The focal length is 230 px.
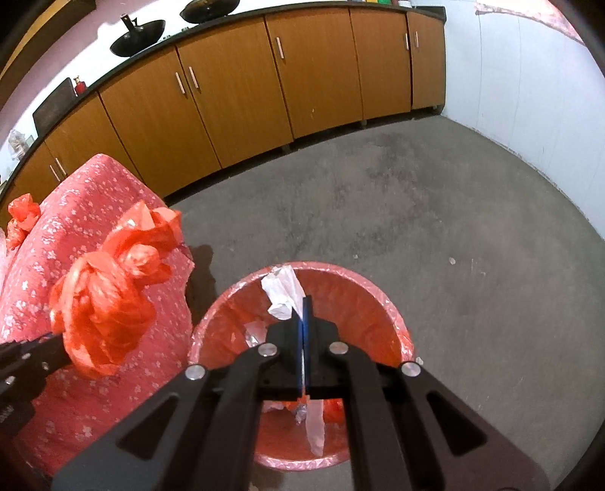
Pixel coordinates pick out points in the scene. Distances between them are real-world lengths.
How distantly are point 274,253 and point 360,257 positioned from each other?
0.262 meters

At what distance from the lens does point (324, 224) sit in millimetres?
764

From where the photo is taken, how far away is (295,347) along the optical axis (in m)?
0.081

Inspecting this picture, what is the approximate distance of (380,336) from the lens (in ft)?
0.905

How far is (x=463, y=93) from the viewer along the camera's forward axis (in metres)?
0.978

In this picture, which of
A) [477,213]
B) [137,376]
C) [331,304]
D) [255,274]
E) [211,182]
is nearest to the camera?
[137,376]

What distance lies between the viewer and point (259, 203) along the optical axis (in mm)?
901

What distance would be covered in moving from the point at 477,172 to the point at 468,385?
905 millimetres

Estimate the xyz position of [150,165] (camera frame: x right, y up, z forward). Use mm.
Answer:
(-696, 372, 860)

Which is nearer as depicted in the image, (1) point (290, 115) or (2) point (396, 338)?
(2) point (396, 338)

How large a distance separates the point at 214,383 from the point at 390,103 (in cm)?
144.7

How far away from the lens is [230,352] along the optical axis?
0.320 m

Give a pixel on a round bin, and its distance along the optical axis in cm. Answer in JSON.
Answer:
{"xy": [393, 314], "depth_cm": 25.6}

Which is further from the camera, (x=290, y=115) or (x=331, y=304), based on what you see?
(x=290, y=115)

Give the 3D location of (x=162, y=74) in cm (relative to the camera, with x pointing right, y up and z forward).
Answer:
(-56.0, 69.2, 61.0)

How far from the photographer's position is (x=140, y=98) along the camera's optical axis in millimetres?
635

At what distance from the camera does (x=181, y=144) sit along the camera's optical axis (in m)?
0.868

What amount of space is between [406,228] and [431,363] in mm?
421

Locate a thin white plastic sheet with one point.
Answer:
(282, 291)
